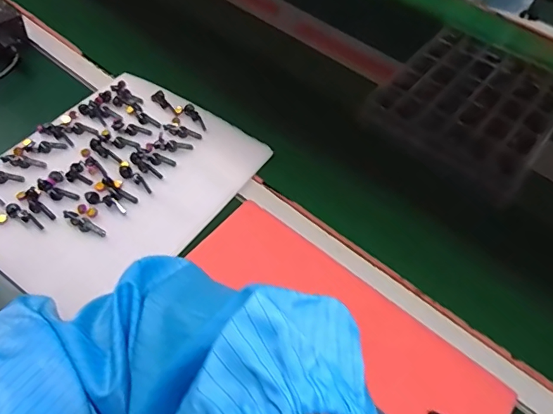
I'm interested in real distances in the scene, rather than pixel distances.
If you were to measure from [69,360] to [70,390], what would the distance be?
15mm

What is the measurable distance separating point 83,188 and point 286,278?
0.269 meters

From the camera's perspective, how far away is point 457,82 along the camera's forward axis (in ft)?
2.416

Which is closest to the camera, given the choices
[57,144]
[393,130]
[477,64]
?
[57,144]

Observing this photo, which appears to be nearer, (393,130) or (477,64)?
(393,130)

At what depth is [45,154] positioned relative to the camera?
574mm

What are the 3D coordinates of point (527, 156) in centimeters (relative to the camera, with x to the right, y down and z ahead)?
(34.5, -7.1, 67.2)

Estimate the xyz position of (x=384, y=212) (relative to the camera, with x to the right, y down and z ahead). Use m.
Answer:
(0.160, 0.007, 0.713)

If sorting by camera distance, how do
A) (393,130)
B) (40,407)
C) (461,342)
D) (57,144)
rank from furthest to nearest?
(393,130), (57,144), (461,342), (40,407)

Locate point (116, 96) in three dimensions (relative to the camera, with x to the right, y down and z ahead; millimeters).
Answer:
(-230, -159, 645)

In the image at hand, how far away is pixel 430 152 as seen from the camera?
2.202ft

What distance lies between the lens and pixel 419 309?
54.4 cm

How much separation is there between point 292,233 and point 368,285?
10.7 centimetres

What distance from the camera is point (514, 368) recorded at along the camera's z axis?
51.0 centimetres

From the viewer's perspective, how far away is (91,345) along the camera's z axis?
0.243 metres

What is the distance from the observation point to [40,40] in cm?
69.6

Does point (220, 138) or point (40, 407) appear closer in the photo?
point (40, 407)

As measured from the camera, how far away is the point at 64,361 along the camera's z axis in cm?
22.9

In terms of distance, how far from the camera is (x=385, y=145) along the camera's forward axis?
69.3cm

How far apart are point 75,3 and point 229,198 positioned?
0.755 metres

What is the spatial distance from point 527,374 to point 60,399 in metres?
0.475

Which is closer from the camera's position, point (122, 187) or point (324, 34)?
point (122, 187)

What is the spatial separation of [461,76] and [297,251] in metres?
0.409
